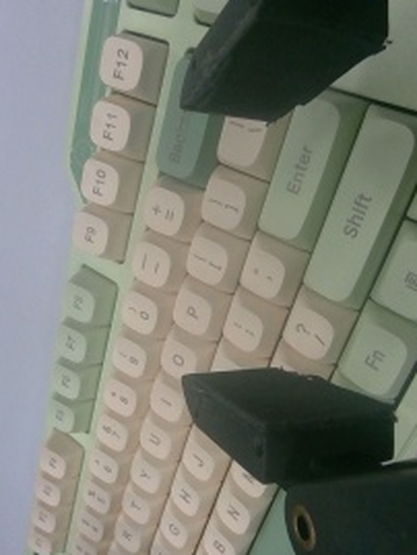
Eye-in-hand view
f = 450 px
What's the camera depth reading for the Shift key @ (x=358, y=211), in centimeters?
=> 11.2
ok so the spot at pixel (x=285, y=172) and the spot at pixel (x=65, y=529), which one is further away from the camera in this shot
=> spot at pixel (x=65, y=529)
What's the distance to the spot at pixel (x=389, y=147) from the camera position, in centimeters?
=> 10.5
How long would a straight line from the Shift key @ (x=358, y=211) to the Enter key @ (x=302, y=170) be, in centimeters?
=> 1.8
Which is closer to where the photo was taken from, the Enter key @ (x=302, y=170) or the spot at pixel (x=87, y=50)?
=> Enter key @ (x=302, y=170)
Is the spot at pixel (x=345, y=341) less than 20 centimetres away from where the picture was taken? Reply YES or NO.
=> YES.
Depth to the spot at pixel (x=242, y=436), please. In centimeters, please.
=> 7.4
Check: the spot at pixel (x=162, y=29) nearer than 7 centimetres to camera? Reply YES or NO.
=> NO.
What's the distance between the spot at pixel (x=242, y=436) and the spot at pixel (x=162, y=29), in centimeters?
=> 12.1
